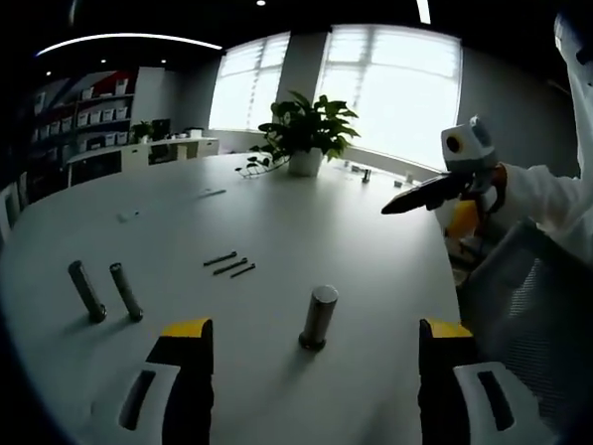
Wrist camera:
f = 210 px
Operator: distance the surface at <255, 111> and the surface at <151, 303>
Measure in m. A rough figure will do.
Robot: 3.44 meters
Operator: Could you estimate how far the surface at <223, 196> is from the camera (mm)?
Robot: 513 millimeters
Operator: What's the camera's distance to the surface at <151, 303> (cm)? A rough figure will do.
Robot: 18 centimeters
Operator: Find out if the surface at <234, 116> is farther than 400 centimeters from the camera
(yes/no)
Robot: no
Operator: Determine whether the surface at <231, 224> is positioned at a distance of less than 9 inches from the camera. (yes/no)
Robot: no
